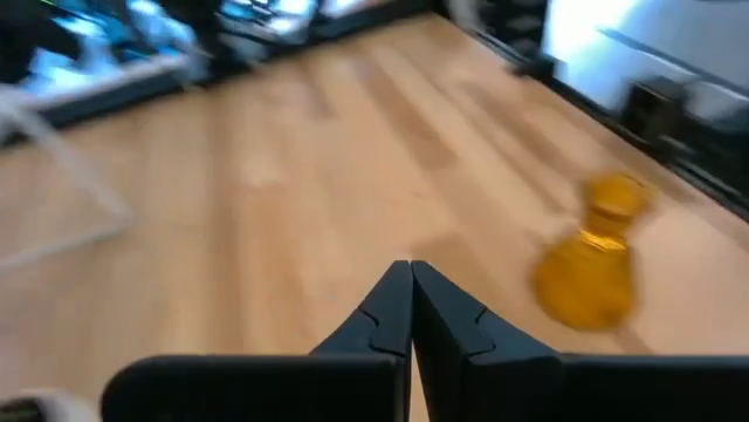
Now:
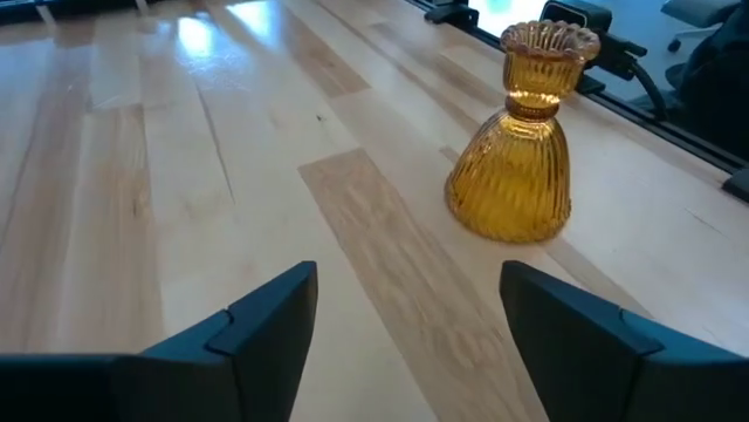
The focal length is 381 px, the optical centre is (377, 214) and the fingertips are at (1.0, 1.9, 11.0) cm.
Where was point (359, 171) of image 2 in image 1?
[457, 254]
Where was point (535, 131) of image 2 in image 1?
[608, 250]
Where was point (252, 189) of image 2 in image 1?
[370, 269]
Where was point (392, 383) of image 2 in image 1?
out of view
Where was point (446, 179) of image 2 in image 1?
[530, 264]
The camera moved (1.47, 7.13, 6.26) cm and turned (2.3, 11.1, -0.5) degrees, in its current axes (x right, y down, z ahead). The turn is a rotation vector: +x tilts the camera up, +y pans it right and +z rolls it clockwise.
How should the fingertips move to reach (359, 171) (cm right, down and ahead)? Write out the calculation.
Match in image 1: (457, 254)
Lens distortion: small
With the camera's turn undone = (457, 254) rotated by (-2.3, -11.1, 0.5) degrees = (382, 269)
Disparity in y = 269 - 171 = 98 px
Pixels from centre = 269 - 214 = 55 px
Depth = (focal length × move down - pixels from centre × move ahead) / disparity = (381 × 7.13 - 55 × 6.26) / 98 = (2716.53 - 344.3) / 98 = 2372.23 / 98 = 24.2 cm
Right of the camera = (x - centre x) × depth / focal length = (359 - 377) × 24.2 / 381 = -1.1 cm
Down from the camera = (y - centre y) × depth / focal length = (171 - 214) × 24.2 / 381 = -2.7 cm
From the fingertips = (right, down, depth) - fingertips = (-1.1, -2.7, 24.2) - (1.0, 1.9, 11.0) = (-2.1, -4.6, 13.2) cm
Would closing now pinch that exact spot? no
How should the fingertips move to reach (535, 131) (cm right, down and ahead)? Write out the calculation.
Match in image 1: (608, 250)
Lens distortion: small
With the camera's turn undone = (608, 250) rotated by (-2.3, -11.1, 0.5) degrees = (517, 263)
Disparity in y = 263 - 131 = 132 px
Pixels from centre = 263 - 214 = 49 px
Depth = (focal length × move down - pixels from centre × move ahead) / disparity = (381 × 7.13 - 49 × 6.26) / 132 = (2716.53 - 306.74) / 132 = 2409.79 / 132 = 18.3 cm
Right of the camera = (x - centre x) × depth / focal length = (535 - 377) × 18.3 / 381 = 7.6 cm
Down from the camera = (y - centre y) × depth / focal length = (131 - 214) × 18.3 / 381 = -4.0 cm
From the fingertips = (right, down, depth) - fingertips = (7.6, -4.0, 18.3) - (1.0, 1.9, 11.0) = (6.6, -5.9, 7.3) cm
Would closing now pinch that exact spot? no
